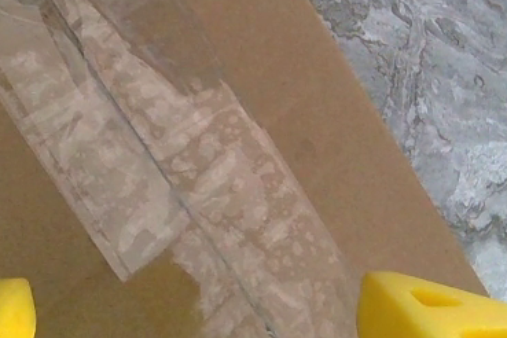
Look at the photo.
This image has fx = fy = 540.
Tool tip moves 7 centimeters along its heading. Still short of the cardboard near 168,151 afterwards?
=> No.
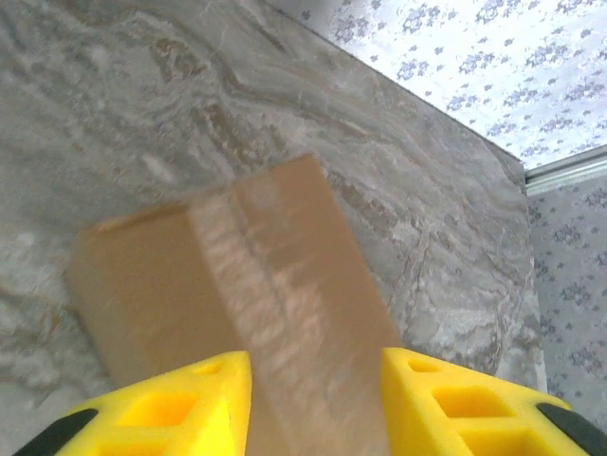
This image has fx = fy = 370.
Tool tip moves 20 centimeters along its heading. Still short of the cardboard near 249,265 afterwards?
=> No.
